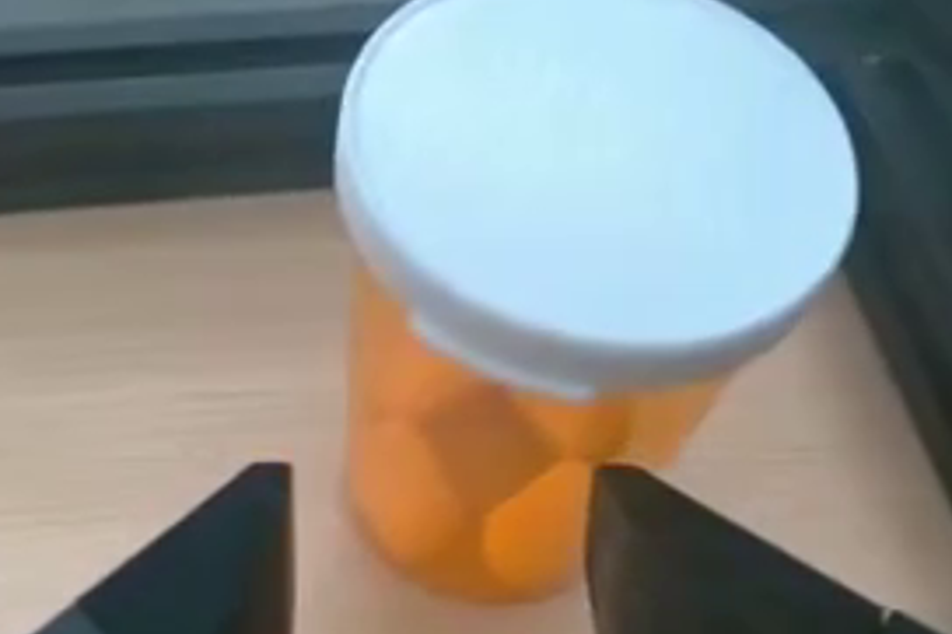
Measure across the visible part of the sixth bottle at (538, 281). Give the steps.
True size ≈ 4.0 cm
Opposite edges: (355, 281), (827, 281)
Apparent size = 827 - 355 = 472 px
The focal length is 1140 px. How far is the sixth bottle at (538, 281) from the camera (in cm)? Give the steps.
Depth = focal length * true size / apparent size = 1140 * 4.0 / 472 = 9.7 cm
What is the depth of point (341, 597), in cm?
14.5
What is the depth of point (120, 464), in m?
0.154
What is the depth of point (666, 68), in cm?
10.6
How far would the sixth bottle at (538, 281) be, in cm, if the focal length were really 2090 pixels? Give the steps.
Depth = focal length * true size / apparent size = 2090 * 4.0 / 472 = 17.7 cm
